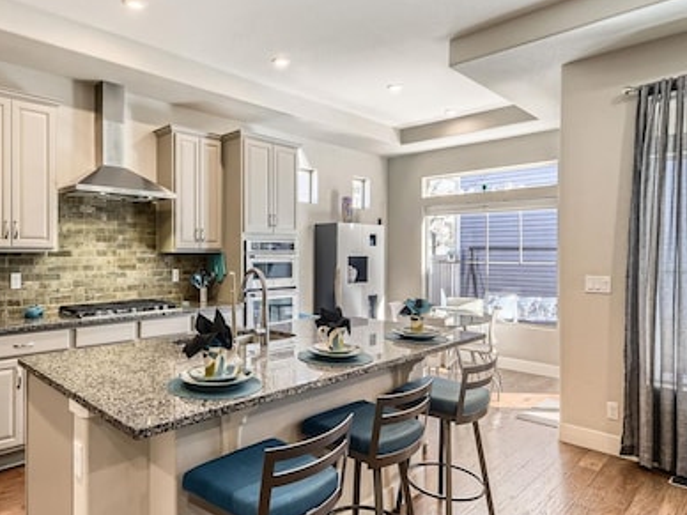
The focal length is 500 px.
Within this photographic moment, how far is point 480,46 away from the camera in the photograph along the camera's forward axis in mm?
3746

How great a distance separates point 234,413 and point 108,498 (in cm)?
54

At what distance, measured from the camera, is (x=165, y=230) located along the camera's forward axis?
4.29m

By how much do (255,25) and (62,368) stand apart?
2.65 metres

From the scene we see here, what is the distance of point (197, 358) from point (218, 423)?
0.46 meters

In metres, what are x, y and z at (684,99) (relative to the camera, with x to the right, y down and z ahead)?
(2.05, -0.98, 3.52)

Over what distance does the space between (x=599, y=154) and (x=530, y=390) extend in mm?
2635

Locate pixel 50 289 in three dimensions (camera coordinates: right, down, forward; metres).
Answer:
(-2.29, 0.25, 3.59)

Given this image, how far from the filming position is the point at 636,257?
3705 mm

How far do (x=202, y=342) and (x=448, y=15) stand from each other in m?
2.86

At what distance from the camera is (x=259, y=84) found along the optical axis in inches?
179

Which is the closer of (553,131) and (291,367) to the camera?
(291,367)

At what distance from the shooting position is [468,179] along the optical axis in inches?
271

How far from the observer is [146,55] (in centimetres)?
360

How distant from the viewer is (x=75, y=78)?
12.1 ft

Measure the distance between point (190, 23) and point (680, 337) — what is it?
376 centimetres

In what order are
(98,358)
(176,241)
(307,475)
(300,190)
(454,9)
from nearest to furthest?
1. (307,475)
2. (98,358)
3. (454,9)
4. (176,241)
5. (300,190)

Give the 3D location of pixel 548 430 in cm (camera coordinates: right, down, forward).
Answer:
(155, 136, 427)

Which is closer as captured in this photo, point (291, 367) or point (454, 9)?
point (291, 367)

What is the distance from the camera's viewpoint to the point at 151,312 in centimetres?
372

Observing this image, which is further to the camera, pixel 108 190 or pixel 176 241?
pixel 176 241

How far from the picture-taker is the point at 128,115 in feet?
13.4

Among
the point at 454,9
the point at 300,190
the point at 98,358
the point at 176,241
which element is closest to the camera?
the point at 98,358
